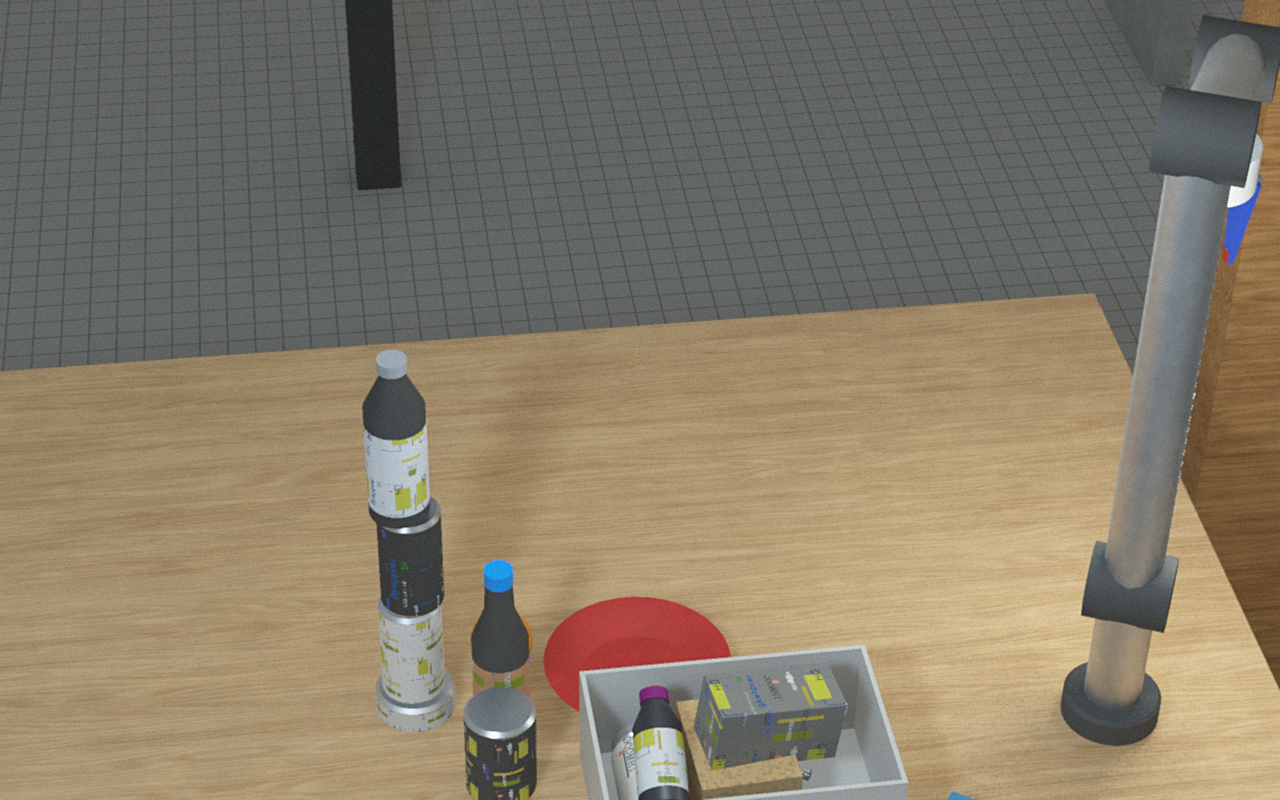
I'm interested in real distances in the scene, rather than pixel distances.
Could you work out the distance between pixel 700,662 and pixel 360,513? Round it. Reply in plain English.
The 3D distance between pixel 700,662 and pixel 360,513 comes to 0.6 metres.

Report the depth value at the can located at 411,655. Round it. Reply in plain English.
Along the camera's viewing axis, the can located at 411,655 is 2.8 metres out.

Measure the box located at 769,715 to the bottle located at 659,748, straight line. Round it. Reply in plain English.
Measured in 3D, the distance from the box located at 769,715 to the bottle located at 659,748 is 0.1 metres.

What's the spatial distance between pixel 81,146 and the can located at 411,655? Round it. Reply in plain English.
The vector from pixel 81,146 to the can located at 411,655 has a length of 2.6 metres.

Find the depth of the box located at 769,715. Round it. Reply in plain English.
Along the camera's viewing axis, the box located at 769,715 is 2.7 metres out.

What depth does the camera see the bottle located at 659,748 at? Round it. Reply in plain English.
The picture puts the bottle located at 659,748 at a depth of 2.7 metres.

